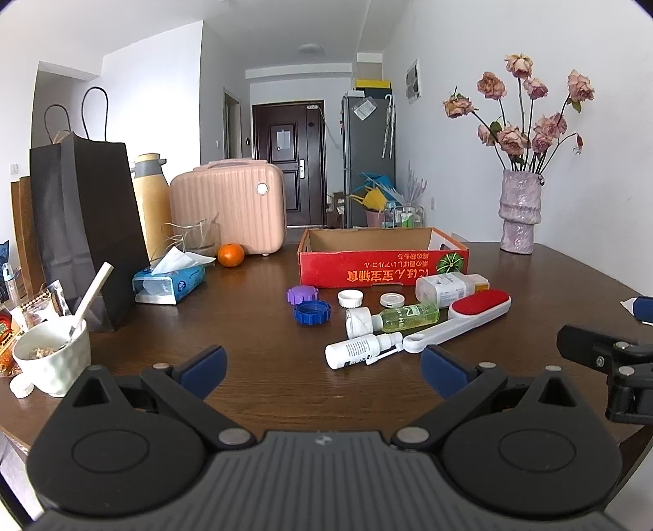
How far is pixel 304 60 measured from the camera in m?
3.761

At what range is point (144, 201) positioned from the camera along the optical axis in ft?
2.363

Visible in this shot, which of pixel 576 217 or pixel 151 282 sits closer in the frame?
pixel 151 282

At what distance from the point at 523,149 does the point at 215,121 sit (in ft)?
10.933

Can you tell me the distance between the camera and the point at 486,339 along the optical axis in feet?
1.235

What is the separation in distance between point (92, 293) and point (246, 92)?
4985mm

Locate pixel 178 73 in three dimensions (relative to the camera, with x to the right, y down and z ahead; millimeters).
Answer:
(-1483, -2019, 2347)

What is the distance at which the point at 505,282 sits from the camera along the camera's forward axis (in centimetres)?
57.1

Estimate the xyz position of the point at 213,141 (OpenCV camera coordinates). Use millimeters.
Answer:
(-1242, -1458, 3019)

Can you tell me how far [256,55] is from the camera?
11.321 feet

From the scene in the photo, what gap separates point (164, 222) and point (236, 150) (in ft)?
12.228

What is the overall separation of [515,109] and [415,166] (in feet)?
5.014

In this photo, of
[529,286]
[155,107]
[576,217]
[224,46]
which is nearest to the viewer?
[529,286]

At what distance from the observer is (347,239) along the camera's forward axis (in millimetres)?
769

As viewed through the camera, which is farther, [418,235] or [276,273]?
[418,235]

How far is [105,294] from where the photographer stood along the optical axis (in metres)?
0.398

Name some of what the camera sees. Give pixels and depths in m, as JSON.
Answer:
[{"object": "white spray bottle", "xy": [359, 354], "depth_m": 0.338}]

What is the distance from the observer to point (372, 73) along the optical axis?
3336 millimetres
